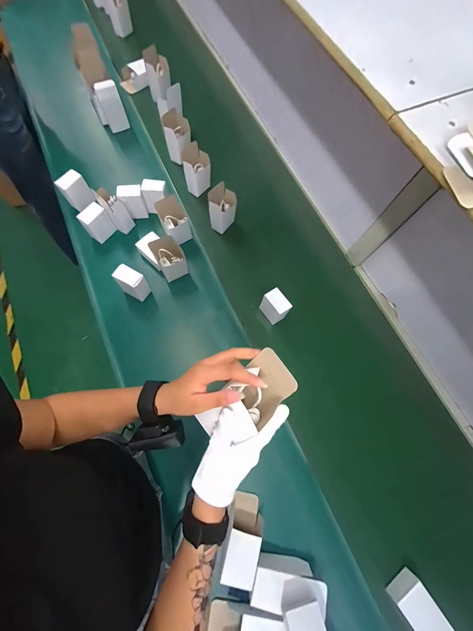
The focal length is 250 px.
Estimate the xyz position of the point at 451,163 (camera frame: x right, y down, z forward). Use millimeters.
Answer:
(263, -186, 307)

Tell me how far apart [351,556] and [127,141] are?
1.413m

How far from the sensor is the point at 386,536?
0.658 meters

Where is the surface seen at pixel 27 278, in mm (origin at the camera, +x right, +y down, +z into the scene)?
(-1494, -266, 1786)

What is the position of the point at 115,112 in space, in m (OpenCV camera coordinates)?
(-0.409, -0.685, 0.845)

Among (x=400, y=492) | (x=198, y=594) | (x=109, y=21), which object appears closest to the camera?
(x=198, y=594)

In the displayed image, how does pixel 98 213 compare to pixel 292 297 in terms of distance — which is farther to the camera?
pixel 292 297

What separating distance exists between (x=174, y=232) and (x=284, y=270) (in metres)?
0.351

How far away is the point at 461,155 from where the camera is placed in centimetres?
30.3

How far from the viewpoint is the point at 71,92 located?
1119 millimetres

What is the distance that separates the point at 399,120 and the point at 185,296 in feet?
1.861

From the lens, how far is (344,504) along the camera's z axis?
763 millimetres

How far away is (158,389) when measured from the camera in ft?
1.128

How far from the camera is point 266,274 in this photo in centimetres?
80.4

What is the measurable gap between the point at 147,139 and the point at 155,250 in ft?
1.927

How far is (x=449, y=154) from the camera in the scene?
30.8 cm

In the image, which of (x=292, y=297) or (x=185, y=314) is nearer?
(x=185, y=314)

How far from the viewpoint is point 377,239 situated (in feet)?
2.217

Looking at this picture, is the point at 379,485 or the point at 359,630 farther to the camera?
the point at 379,485

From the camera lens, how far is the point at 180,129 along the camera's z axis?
78.7 cm

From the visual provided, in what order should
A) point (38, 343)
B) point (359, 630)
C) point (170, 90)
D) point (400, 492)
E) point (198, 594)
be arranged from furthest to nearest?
1. point (38, 343)
2. point (170, 90)
3. point (400, 492)
4. point (359, 630)
5. point (198, 594)

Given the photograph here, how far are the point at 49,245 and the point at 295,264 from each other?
196.5cm

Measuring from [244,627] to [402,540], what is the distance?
434mm
